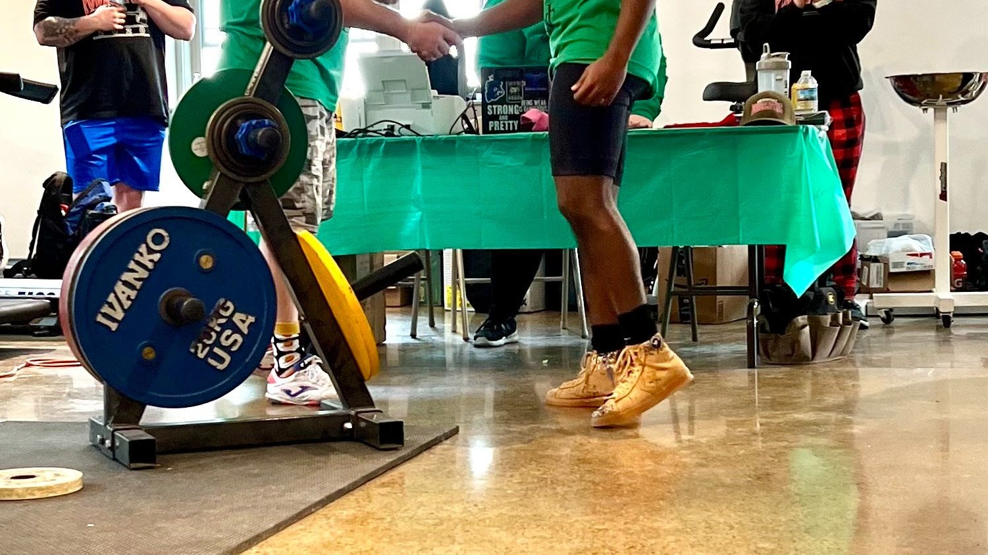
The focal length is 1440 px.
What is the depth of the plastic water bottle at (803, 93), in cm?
436.3
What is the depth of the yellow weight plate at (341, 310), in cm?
298.6
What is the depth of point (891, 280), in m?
6.055
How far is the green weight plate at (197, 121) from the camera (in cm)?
287.7
